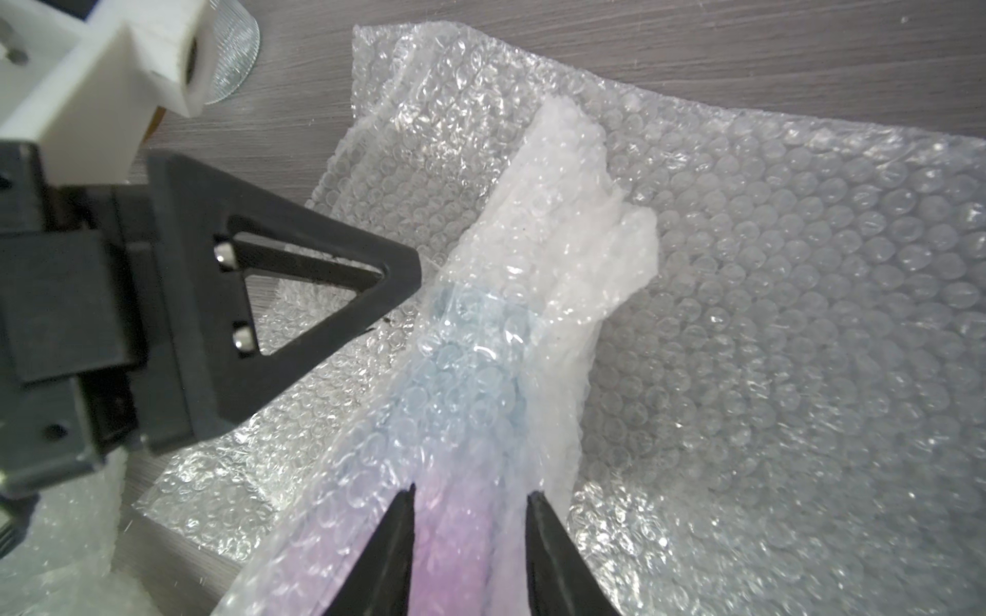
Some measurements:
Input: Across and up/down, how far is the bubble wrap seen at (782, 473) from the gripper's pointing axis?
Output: 117 mm to the right, then 24 mm down.
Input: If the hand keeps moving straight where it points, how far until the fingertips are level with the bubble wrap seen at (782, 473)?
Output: 31 mm.
